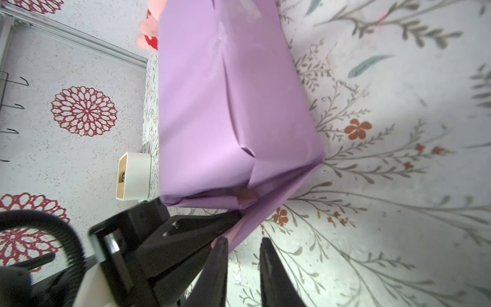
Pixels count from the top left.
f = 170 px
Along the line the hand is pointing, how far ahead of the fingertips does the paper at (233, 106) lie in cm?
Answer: 3 cm
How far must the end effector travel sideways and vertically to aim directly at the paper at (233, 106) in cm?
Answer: 0 cm to the left; 6 cm up
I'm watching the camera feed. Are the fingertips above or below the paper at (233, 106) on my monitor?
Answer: below
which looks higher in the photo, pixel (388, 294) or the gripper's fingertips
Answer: the gripper's fingertips
